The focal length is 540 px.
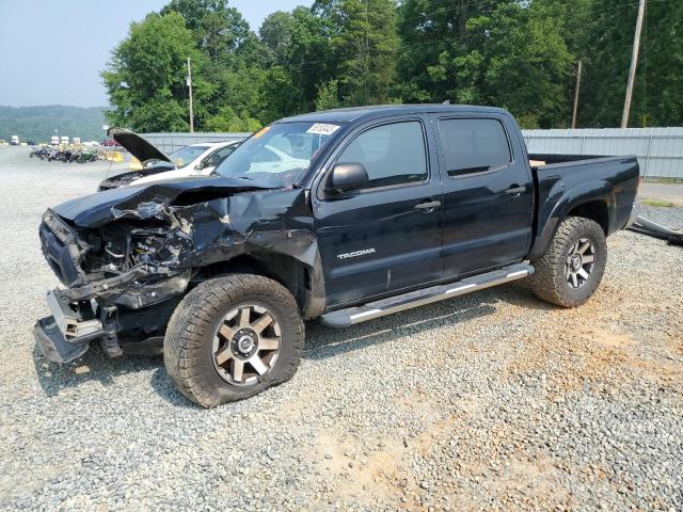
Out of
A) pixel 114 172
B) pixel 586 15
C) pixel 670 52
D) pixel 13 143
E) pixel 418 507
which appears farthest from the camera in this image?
pixel 13 143

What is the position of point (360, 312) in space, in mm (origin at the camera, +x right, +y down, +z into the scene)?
(138, 413, 3986)

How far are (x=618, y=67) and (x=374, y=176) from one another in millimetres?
42536

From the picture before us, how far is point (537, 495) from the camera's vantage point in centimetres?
276

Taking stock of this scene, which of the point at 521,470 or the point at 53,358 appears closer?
the point at 521,470

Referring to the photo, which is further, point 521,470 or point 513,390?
point 513,390

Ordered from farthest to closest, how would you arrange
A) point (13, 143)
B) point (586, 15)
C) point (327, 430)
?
point (13, 143) → point (586, 15) → point (327, 430)

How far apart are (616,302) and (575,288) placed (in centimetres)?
54

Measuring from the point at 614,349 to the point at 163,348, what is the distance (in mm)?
3531

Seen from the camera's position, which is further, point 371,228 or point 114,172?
point 114,172

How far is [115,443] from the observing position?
10.6 feet

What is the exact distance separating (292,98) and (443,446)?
5676cm

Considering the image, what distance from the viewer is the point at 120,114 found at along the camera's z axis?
55.2 meters

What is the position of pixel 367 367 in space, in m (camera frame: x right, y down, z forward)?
(0.20, 0.87, 4.20)

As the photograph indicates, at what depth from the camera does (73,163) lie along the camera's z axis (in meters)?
33.2

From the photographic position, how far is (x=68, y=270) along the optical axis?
3.62 m

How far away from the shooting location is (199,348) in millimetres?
3408

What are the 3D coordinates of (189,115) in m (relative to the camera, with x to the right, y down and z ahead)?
(-15.79, -14.57, 56.12)

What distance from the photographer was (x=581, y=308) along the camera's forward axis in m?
5.45

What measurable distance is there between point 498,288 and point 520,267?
1.16 m

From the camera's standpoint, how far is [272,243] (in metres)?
3.63

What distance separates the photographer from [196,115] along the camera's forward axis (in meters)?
57.1

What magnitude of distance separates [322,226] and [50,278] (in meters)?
4.66
